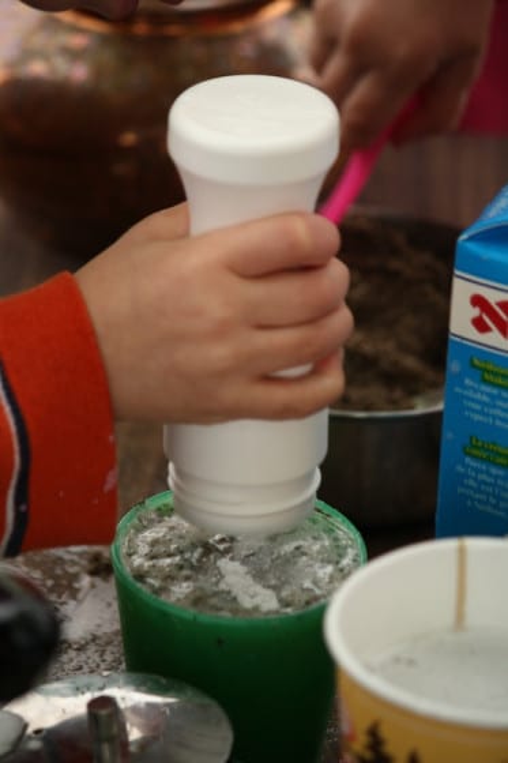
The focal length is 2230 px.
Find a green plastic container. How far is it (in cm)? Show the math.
Location: (237, 658)
Edge pixels: (112, 557), (327, 724)
Apparent span = sqrt((327 - 112)^2 + (724 - 557)^2) = 272 px
Physical span: about 8.0 cm
Distance = focal length * physical span / apparent span = 2230 * 8.0 / 272 = 65.6 cm
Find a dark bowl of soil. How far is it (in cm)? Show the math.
Location: (392, 372)
Edge pixels: (379, 527), (403, 217)
Apparent span = sqrt((403 - 379)^2 + (527 - 217)^2) = 311 px
Physical span: about 12.2 cm
Distance = focal length * physical span / apparent span = 2230 * 12.2 / 311 = 87.5 cm
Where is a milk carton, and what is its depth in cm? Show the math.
Location: (477, 382)
Edge pixels: (469, 532), (507, 185)
Apparent span = sqrt((507 - 469)^2 + (532 - 185)^2) = 349 px
Physical span: about 10.7 cm
Distance = focal length * physical span / apparent span = 2230 * 10.7 / 349 = 68.4 cm
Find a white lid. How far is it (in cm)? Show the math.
Location: (254, 130)
Edge pixels: (169, 128), (338, 132)
Apparent span = sqrt((338 - 169)^2 + (132 - 128)^2) = 169 px
Physical span: about 4.6 cm
Distance = focal length * physical span / apparent span = 2230 * 4.6 / 169 = 60.7 cm
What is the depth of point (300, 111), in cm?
61.6
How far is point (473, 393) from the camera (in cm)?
68.6
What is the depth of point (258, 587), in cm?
66.0
